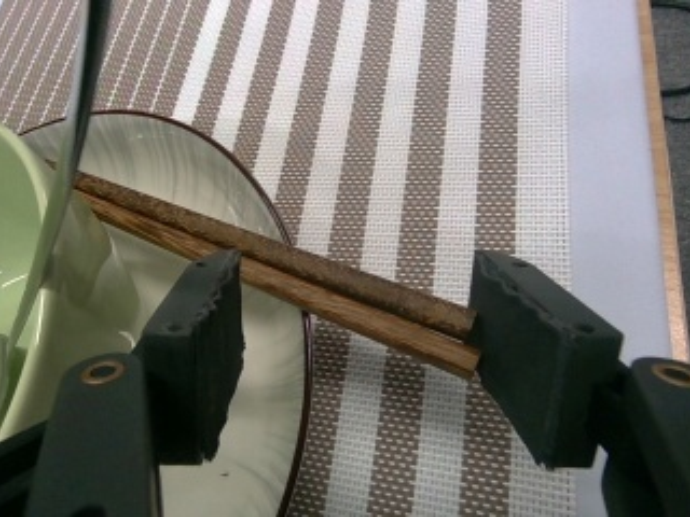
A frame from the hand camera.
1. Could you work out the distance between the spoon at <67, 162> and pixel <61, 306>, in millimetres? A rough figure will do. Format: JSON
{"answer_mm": 35}
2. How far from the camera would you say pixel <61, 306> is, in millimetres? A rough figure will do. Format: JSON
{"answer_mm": 82}
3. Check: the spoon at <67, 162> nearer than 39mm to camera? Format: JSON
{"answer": false}
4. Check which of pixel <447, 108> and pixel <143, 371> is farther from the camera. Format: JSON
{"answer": "pixel <447, 108>"}
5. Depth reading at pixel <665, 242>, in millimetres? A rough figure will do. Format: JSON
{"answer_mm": 141}
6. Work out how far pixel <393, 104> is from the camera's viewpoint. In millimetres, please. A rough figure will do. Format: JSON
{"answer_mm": 170}
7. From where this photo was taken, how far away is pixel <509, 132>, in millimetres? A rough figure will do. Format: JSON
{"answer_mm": 156}
